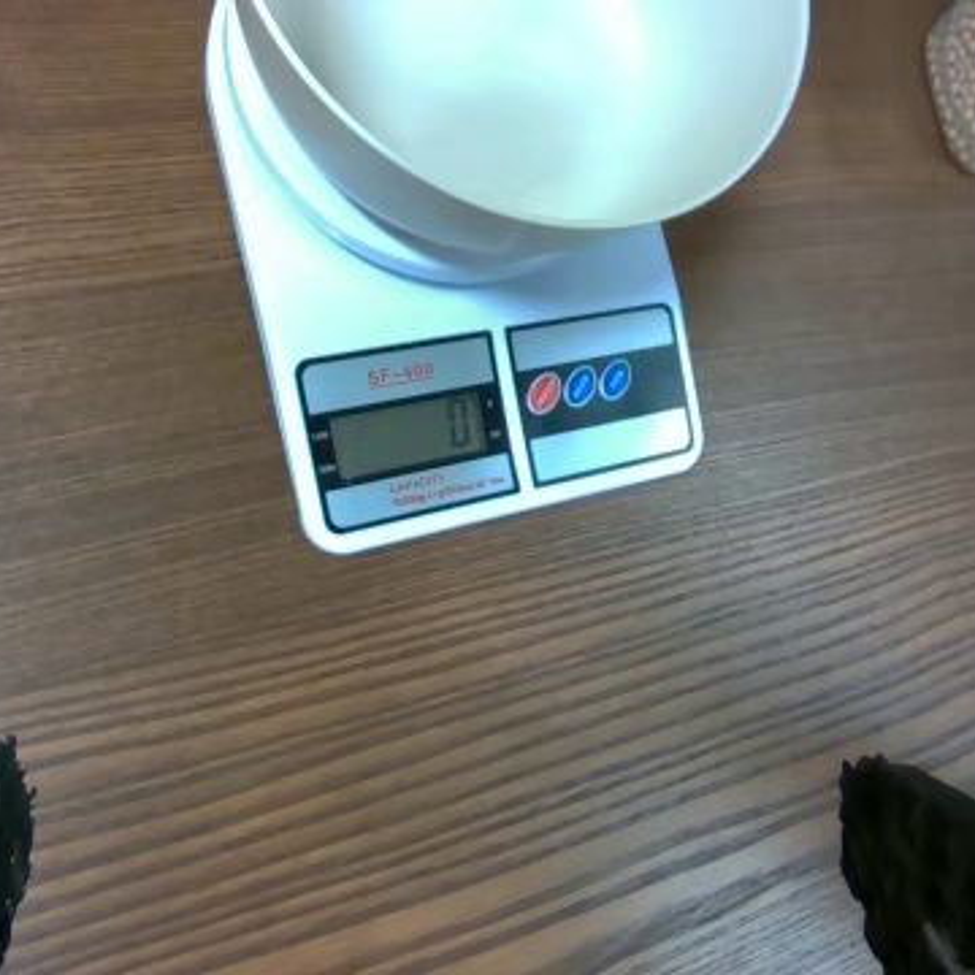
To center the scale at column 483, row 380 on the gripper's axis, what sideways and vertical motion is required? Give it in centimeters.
0.9 to the right, then 2.5 down
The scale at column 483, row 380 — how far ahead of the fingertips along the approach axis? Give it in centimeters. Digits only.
20.9
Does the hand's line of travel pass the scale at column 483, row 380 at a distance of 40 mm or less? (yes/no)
yes
